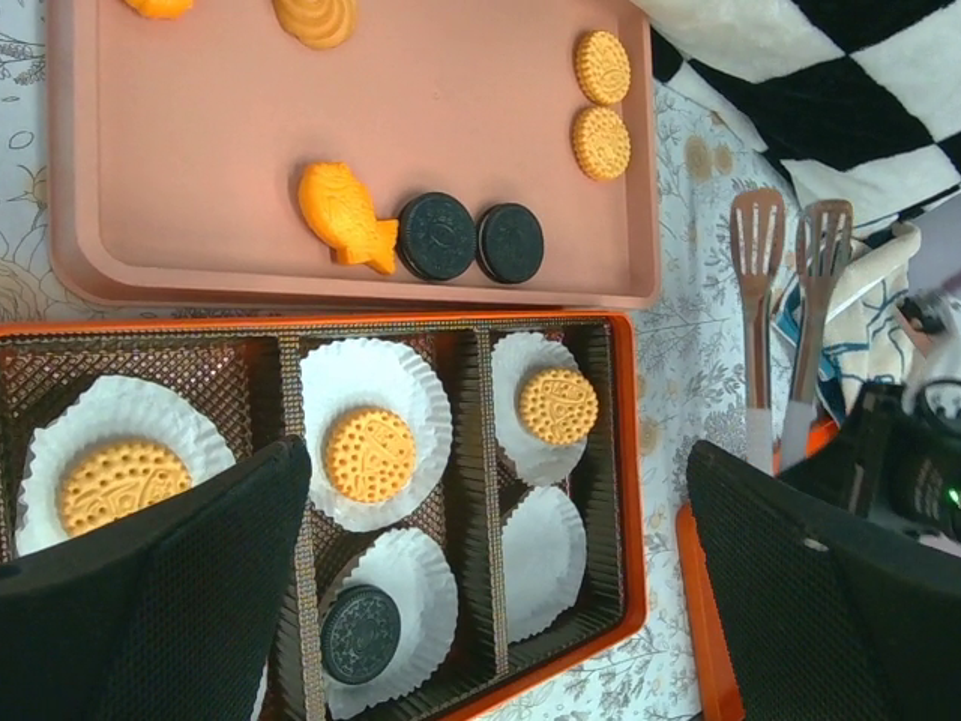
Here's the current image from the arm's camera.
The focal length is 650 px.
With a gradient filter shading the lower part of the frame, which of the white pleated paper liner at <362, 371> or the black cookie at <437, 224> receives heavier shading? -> the white pleated paper liner
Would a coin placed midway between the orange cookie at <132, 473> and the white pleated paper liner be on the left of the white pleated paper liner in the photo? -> yes
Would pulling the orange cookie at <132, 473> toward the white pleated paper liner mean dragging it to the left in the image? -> no
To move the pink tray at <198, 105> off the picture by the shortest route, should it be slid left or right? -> left
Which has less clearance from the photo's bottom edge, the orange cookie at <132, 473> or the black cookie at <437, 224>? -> the orange cookie
